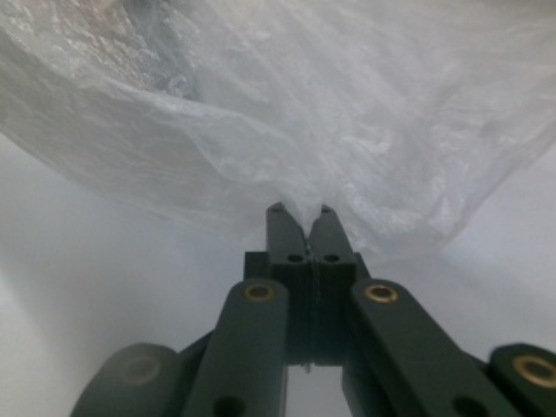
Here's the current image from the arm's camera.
Of the point at 237,320 and the point at 482,230, the one farther from the camera is the point at 482,230.
The distance between the camera and the point at 520,311 comes out to 175 millimetres.
The point at 226,275 appears at a camera distance of 184 millimetres.
The photo places the point at 7,240 at a depth of 193 millimetres.
